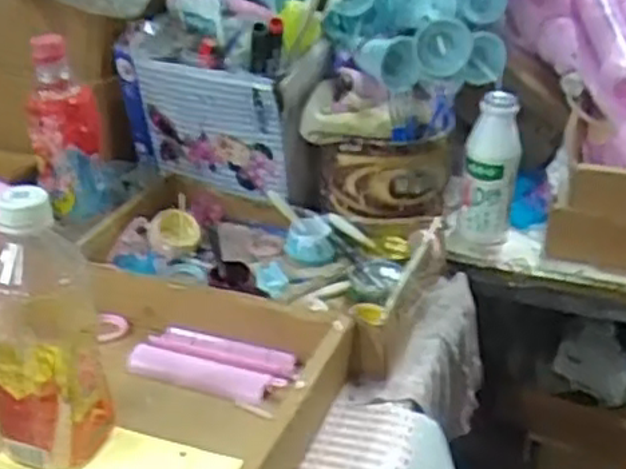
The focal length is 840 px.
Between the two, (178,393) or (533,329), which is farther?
(533,329)

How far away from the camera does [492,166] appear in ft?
2.59

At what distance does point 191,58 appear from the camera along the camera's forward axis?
0.76m

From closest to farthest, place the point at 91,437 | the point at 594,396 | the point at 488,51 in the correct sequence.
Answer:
the point at 91,437 → the point at 488,51 → the point at 594,396

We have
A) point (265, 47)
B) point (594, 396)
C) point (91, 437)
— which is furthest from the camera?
point (594, 396)

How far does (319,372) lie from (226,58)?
334 millimetres

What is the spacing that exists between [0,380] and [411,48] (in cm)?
46.6

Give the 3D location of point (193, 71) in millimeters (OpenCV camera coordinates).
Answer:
(-109, -149, 764)

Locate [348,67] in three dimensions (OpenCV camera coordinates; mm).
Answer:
(33, -157, 787)

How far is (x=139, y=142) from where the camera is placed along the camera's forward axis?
33.53 inches

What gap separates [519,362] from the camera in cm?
102.7

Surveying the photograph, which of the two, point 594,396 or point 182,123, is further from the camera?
point 594,396

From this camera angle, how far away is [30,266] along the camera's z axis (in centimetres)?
50.0

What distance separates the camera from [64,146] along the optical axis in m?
0.73

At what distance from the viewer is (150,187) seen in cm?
83.5

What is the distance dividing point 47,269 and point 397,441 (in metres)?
0.27

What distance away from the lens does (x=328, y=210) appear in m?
0.82

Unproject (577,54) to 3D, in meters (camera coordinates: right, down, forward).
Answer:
(0.285, -0.195, 0.910)

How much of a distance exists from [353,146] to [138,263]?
0.733 feet

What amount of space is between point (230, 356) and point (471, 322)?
0.760ft

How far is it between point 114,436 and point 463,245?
1.299ft

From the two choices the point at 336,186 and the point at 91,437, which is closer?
the point at 91,437

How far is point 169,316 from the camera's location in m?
0.68
